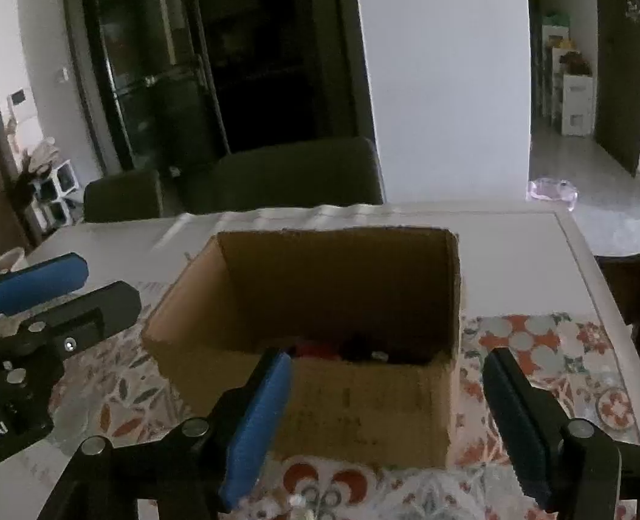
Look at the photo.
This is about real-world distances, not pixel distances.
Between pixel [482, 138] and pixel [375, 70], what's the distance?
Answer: Approx. 0.47 m.
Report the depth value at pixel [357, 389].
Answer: Approx. 0.21 m.
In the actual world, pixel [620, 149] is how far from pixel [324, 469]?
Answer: Approx. 3.12 m.
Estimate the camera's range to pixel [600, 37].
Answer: Approx. 2.05 m.
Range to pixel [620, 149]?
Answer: Approx. 2.13 m.
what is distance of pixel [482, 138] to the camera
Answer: Approx. 1.25 m.
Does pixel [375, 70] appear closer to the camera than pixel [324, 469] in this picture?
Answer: No.
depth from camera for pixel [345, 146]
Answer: Approx. 0.71 m.
